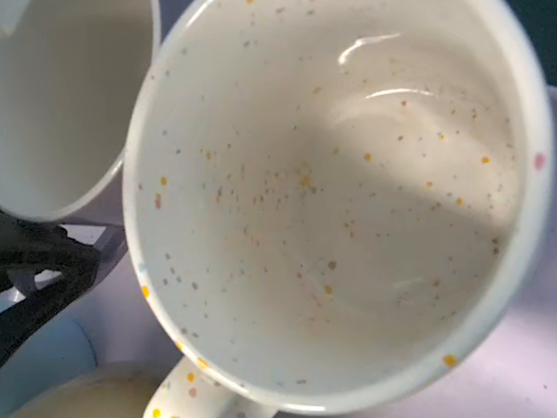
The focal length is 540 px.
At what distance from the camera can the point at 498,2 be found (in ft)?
0.331

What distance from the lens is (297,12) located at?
13.5 centimetres

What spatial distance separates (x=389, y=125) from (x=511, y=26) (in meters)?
0.100

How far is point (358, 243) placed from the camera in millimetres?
199

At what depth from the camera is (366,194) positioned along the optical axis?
0.201m

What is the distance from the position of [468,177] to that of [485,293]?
0.097 m

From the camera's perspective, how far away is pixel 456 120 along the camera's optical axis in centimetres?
19.3

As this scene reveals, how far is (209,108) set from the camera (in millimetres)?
144

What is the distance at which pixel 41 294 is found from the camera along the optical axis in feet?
0.541

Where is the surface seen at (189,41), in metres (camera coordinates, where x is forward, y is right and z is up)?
(0.128, -0.022, 0.036)

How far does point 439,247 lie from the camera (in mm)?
190

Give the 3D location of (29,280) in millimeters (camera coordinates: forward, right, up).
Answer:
(164, -81, -22)

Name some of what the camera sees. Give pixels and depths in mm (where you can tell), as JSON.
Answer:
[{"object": "cream-white speckled mug", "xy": [330, 156], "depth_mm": 203}, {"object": "lilac mug", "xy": [55, 71]}]
